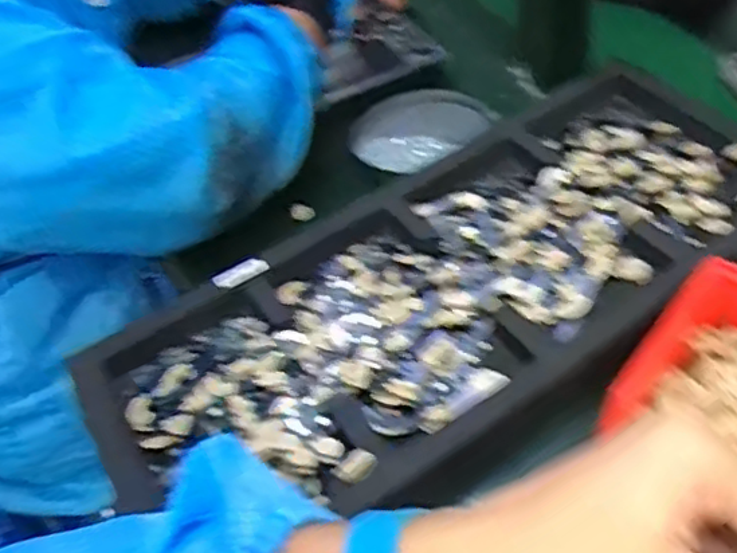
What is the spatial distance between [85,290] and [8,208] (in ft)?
0.46

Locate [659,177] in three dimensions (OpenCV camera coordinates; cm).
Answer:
(21.7, -7.3, 54.0)

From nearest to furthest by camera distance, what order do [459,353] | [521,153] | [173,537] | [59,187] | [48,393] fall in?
[173,537] < [459,353] < [59,187] < [521,153] < [48,393]

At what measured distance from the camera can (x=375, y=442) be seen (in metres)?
0.45

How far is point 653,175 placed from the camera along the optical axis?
1.777ft

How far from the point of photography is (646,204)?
1.716 feet

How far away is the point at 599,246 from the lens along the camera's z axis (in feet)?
1.69

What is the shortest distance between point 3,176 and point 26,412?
269 millimetres

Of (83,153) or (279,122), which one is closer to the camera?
(83,153)

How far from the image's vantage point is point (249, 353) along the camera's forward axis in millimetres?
517

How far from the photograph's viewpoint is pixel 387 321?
19.94 inches

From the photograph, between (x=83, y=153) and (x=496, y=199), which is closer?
(x=83, y=153)

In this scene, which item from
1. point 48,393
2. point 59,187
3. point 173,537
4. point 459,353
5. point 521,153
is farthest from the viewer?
point 48,393

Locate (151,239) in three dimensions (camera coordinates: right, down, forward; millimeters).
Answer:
(-155, -28, 600)

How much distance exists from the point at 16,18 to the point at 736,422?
495 millimetres

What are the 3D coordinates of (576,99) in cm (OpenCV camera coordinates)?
(17.2, -14.5, 60.8)

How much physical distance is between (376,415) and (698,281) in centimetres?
20.4

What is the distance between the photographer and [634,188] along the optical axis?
53.7 centimetres

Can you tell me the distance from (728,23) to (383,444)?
0.59 meters

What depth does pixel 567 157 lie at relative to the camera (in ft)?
1.90

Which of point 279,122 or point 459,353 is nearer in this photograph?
point 459,353

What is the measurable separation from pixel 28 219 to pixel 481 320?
1.027 feet

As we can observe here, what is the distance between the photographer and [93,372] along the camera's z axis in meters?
0.53
